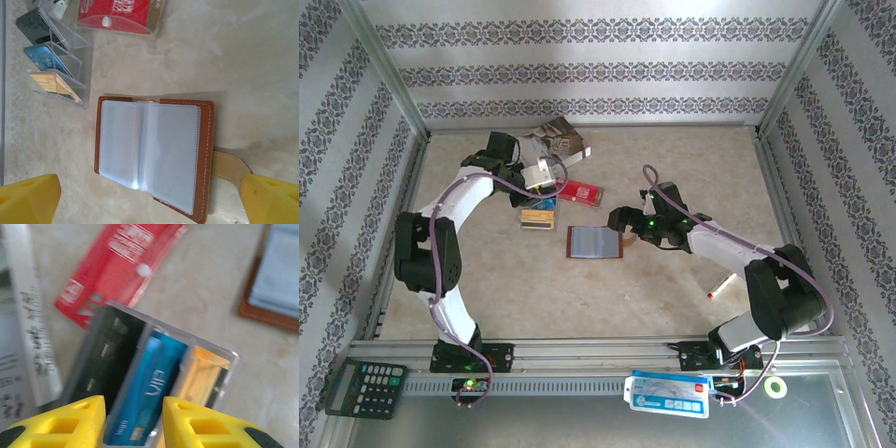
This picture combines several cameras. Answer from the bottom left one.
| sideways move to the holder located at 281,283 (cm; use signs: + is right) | +12.5 |
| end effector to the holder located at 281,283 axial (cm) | 10.4 |
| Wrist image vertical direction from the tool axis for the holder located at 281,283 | up |
